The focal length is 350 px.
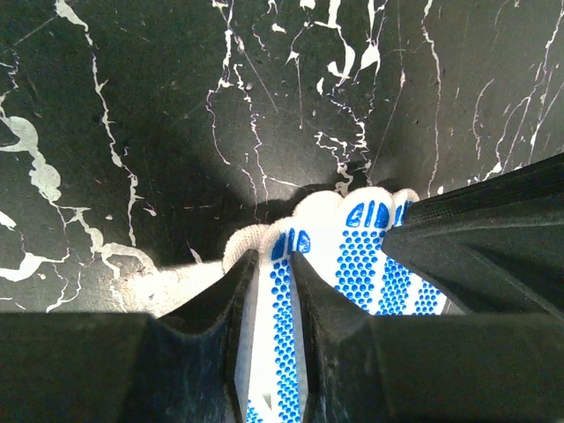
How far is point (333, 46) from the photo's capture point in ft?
0.431

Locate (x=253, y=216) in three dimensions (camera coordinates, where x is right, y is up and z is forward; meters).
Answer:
(-0.009, -0.001, 0.147)

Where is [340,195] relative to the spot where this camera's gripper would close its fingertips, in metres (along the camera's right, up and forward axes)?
(0.031, 0.028, 0.010)

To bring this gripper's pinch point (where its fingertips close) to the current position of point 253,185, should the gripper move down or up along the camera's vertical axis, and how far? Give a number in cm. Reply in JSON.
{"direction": "up", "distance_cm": 3.1}

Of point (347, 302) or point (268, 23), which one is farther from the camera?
point (268, 23)

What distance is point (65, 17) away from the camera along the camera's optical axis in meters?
0.100

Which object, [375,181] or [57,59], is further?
[375,181]

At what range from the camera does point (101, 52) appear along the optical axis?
0.347 ft

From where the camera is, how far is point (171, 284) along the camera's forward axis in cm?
14.6

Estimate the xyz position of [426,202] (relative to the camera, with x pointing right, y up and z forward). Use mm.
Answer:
(70, 6, 159)

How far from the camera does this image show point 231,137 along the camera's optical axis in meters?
0.131

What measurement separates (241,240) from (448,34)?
4.91 inches

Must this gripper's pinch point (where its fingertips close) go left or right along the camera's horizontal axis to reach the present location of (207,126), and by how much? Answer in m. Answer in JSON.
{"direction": "left", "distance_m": 0.024}

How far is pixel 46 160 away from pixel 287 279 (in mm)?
102

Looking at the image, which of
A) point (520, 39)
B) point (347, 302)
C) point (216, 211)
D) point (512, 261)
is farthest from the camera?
point (520, 39)

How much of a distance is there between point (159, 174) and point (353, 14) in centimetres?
9.4

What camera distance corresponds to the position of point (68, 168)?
0.115 meters

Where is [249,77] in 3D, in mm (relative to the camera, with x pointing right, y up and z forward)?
(-9, 49, 125)

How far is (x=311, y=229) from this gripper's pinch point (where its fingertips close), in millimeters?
20

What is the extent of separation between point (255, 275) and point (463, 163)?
5.06 inches

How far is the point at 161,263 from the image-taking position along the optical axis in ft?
0.461

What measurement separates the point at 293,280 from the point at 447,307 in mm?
149

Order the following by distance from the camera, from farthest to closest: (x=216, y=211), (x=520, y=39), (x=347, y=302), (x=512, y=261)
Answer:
(x=520, y=39) > (x=216, y=211) > (x=512, y=261) > (x=347, y=302)

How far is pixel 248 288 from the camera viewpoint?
104 mm

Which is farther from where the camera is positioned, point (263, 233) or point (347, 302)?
point (263, 233)

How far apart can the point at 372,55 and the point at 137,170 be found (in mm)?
102

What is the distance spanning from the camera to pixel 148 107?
0.382ft
